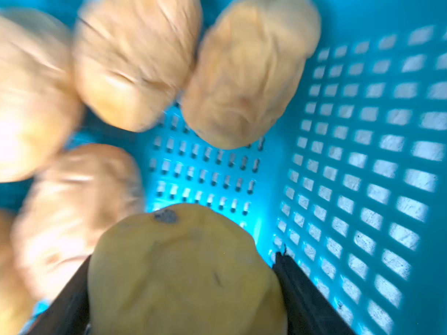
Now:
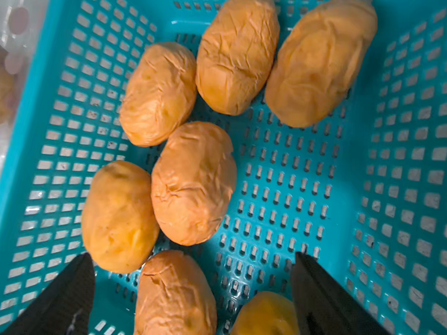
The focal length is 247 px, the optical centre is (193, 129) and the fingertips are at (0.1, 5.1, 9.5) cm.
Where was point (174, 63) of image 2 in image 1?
[40, 57]
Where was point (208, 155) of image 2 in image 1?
[104, 203]
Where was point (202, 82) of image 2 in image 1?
[88, 91]
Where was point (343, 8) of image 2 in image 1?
[288, 15]
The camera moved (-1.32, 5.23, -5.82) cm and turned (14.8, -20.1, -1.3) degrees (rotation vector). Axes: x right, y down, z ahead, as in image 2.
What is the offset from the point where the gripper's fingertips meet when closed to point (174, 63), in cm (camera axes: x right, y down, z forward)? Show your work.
Match in image 1: (40, 57)
Lens distortion: small
Without the rotation = (40, 57) rotated by (-14.8, 20.1, 1.3) degrees = (146, 126)
Shift in y = 126 - 63 = 63 px
Pixels from centre = 126 - 129 = -3 px
Depth = (focal length * move down - pixels from centre * move ahead) / shift = (247 * 5.23 - (-3) * (-5.82)) / 63 = (1291.81 - 17.46) / 63 = 1274.35 / 63 = 20.2 cm
Right of the camera ≈ -1.6 cm
Down from the camera ≈ -5.1 cm
Offset = (right, down, depth) - fingertips = (-1.6, -5.1, 20.2) - (0.1, 5.1, 9.5) = (-1.7, -10.2, 10.7) cm
Would closing now pinch that exact spot? no
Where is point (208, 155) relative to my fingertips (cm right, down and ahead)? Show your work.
Match in image 1: (104, 203)
Lens distortion: small
Without the rotation = (104, 203) rotated by (-14.8, 20.1, 1.3) degrees = (187, 272)
Shift in y = 272 - 155 = 117 px
Pixels from centre = 272 - 129 = 143 px
Depth = (focal length * move down - pixels from centre * move ahead) / shift = (247 * 5.23 - 143 * (-5.82)) / 117 = (1291.81 - (-832.26)) / 117 = 2124.07 / 117 = 18.2 cm
Right of the camera ≈ 1.1 cm
Down from the camera ≈ 1.7 cm
Offset = (right, down, depth) - fingertips = (1.1, 1.7, 18.2) - (0.1, 5.1, 9.5) = (1.0, -3.4, 8.7) cm
Would closing now pinch that exact spot? no
